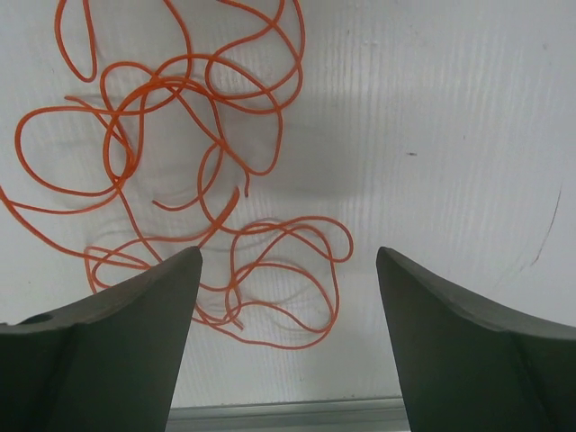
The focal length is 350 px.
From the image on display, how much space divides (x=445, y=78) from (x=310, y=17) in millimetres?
71

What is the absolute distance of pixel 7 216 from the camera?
195 mm

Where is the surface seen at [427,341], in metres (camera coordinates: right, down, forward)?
(0.038, 0.033, 0.096)

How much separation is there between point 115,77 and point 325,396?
242 millimetres

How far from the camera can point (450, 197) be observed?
0.193m

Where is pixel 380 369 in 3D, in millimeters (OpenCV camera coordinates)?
(64, 104, 244)

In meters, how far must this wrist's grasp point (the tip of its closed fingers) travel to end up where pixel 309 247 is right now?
0.057

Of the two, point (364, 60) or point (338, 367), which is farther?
point (338, 367)

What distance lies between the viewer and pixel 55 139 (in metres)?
0.178

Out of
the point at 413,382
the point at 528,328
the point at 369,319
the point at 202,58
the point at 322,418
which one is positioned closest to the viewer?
the point at 528,328

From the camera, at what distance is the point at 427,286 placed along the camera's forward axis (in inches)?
3.93

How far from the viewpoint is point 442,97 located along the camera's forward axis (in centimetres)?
17.2

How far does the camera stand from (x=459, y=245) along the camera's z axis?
205mm

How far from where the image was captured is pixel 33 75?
16.7 centimetres

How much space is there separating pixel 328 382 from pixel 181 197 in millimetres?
165

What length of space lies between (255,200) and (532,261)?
0.170 metres

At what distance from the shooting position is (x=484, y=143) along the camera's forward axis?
181 millimetres

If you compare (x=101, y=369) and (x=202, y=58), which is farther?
(x=202, y=58)

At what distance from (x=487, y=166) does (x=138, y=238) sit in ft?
0.647

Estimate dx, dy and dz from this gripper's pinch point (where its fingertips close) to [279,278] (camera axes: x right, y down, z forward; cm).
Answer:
(-0.4, 1.7, 6.3)

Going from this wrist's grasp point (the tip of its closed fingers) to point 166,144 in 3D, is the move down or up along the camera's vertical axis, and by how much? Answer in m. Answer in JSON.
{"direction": "up", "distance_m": 0.057}

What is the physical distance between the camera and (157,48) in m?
0.162

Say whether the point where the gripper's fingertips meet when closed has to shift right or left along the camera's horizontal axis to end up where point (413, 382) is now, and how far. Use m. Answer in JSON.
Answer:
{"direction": "right", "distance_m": 0.040}

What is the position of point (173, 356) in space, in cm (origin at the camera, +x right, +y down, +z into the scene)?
(-3.9, 4.6, 11.9)

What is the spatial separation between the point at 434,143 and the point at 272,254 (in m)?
0.107

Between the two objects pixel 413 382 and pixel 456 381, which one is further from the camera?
pixel 413 382

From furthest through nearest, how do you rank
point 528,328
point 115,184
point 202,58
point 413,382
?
point 115,184 > point 202,58 > point 413,382 > point 528,328
